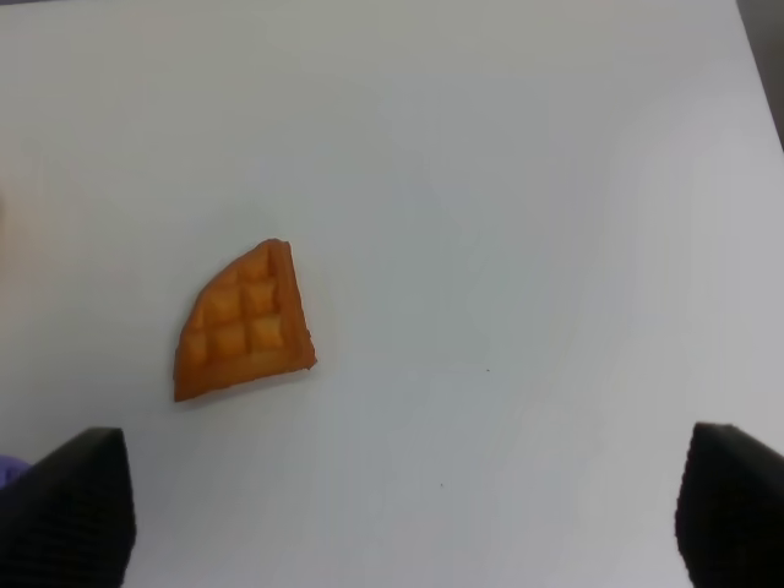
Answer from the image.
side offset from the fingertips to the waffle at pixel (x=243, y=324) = Left: 8.4 cm.
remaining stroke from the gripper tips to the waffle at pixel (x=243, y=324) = 30.8 cm.
